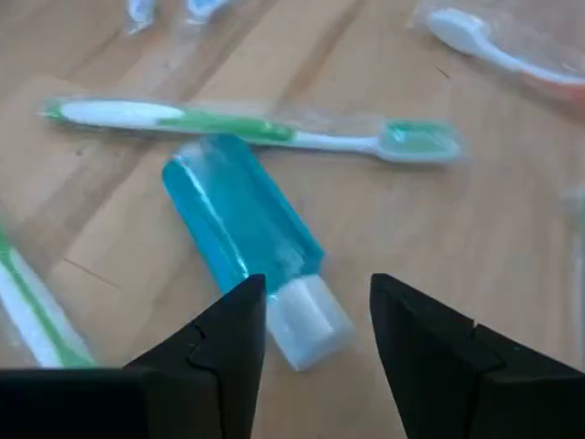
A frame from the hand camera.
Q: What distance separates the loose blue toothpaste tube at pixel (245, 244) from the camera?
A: Approx. 12.9 cm.
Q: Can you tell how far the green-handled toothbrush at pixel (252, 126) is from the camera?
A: Approx. 17.1 cm.
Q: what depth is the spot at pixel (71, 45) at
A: Approx. 22.2 cm.
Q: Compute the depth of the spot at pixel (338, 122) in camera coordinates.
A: Approx. 17.9 cm.
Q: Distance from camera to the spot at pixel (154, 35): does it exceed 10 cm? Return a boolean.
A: True
